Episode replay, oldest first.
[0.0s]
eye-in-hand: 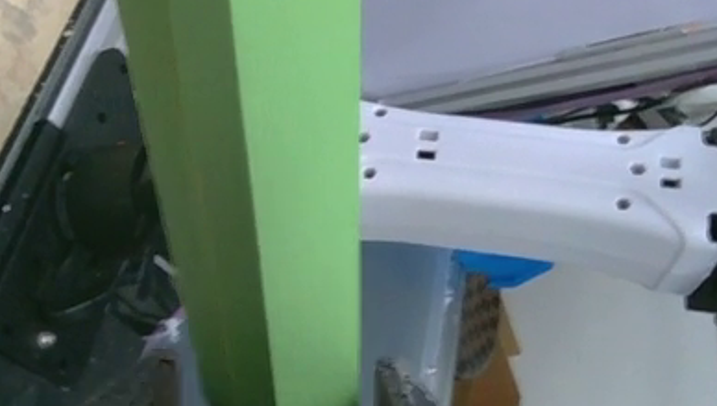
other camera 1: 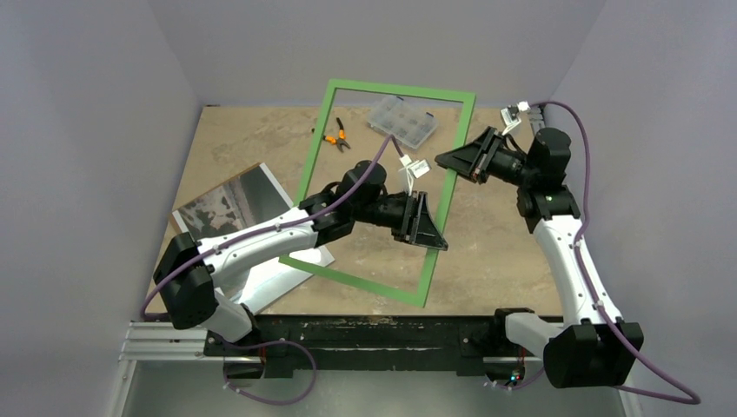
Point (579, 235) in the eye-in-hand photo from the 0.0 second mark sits 341 millimetres from the camera.
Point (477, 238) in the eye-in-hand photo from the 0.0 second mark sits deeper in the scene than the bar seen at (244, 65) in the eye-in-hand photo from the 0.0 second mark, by 275 millimetres.
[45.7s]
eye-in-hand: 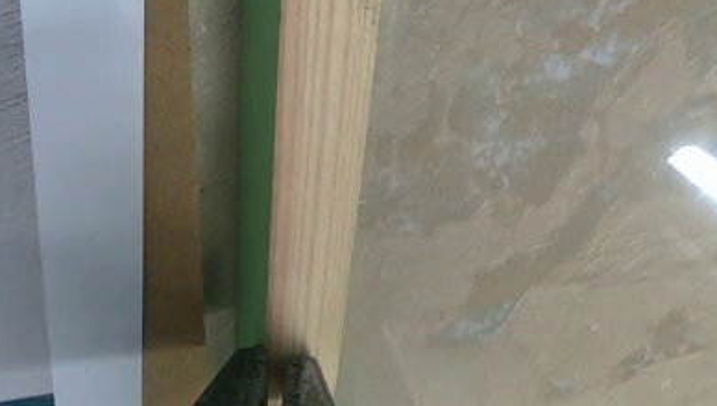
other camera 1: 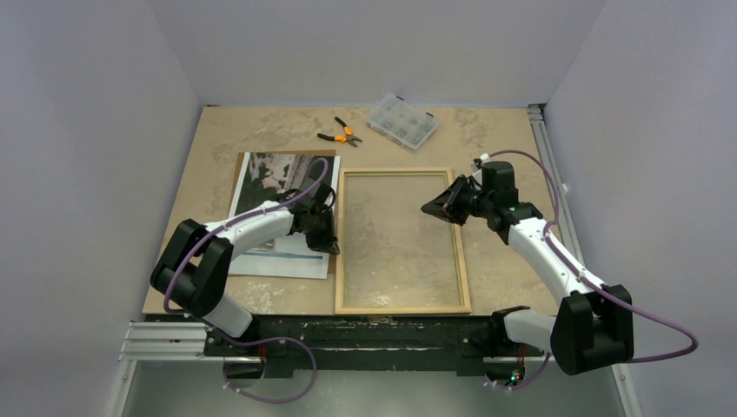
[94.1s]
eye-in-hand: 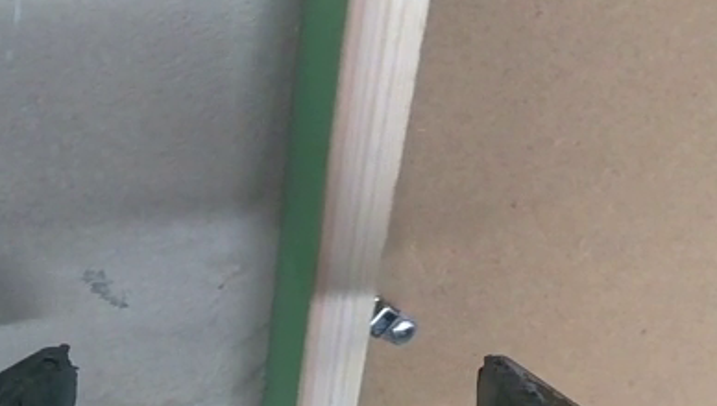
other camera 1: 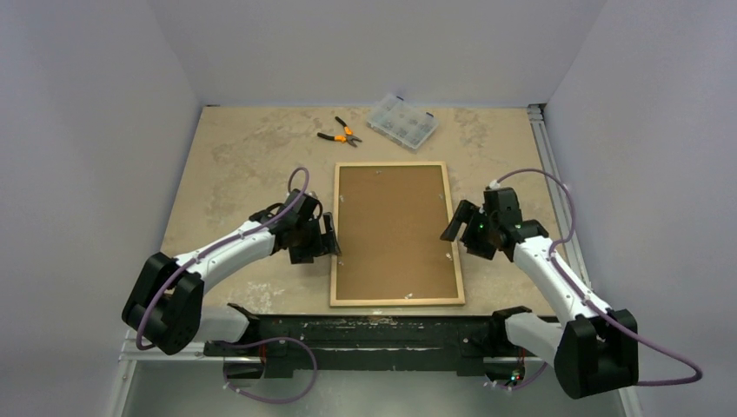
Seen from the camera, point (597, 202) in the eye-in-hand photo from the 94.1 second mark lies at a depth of 207 millimetres.
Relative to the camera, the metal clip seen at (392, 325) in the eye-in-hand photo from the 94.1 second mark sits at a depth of 190 millimetres.
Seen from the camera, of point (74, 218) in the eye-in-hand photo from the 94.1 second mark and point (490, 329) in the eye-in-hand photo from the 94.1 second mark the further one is point (490, 329) in the eye-in-hand photo from the 94.1 second mark.
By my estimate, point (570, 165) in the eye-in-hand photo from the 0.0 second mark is 350 millimetres from the camera.
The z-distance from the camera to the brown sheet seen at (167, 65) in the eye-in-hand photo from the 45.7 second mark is 116 millimetres.
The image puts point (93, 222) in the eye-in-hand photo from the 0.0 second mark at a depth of 418 millimetres.
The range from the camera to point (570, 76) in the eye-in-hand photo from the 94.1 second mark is 183 millimetres.
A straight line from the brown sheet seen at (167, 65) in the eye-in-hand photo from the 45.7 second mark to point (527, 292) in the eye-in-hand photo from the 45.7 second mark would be 109 millimetres long.
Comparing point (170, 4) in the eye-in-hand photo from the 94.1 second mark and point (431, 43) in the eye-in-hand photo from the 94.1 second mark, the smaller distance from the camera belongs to point (170, 4) in the eye-in-hand photo from the 94.1 second mark.
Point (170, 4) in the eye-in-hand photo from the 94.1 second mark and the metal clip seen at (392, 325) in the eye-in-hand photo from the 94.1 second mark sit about 91 millimetres from each other.
